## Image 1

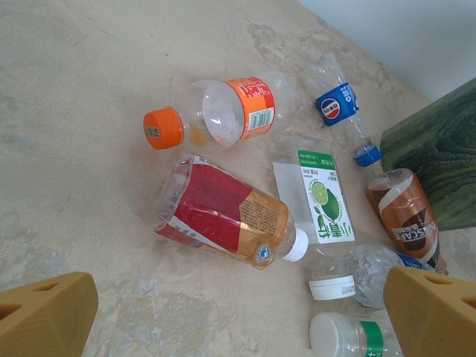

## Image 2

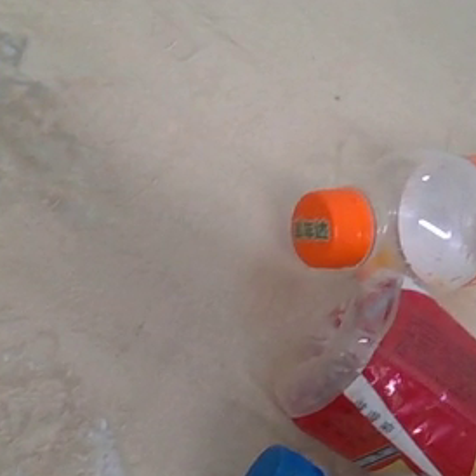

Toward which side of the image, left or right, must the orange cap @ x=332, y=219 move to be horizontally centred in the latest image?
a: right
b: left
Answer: b
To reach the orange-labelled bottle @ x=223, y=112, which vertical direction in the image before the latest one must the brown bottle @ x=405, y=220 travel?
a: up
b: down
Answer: a
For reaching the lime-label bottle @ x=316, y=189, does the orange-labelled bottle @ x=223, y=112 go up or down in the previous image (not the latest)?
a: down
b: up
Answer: a
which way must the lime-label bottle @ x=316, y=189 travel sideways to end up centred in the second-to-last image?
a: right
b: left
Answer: b
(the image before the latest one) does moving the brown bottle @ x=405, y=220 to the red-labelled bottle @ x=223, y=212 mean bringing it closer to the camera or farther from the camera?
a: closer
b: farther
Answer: a
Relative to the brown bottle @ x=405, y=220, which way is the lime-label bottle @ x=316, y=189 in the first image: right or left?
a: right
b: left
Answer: b
